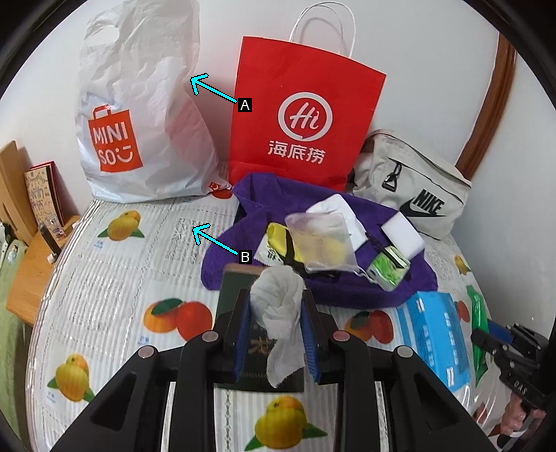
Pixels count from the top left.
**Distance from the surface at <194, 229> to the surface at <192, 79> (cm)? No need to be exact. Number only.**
30

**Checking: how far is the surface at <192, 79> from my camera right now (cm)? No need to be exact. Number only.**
30

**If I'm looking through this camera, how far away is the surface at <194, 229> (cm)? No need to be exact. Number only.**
30

